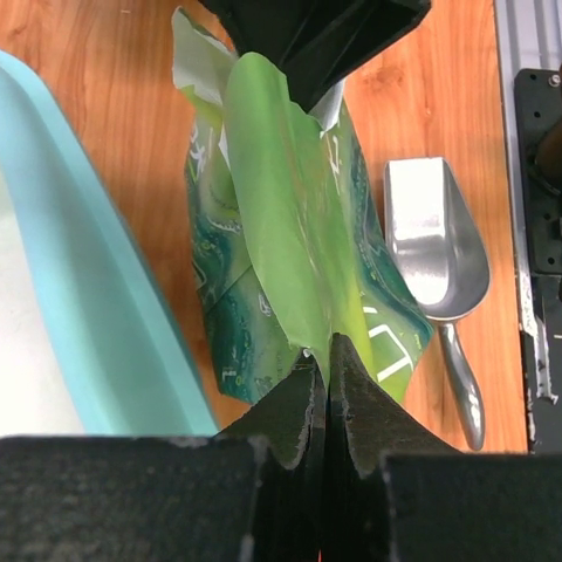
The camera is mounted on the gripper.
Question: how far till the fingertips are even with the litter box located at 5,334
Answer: ~128 millimetres

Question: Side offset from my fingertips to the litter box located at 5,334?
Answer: 246 millimetres left

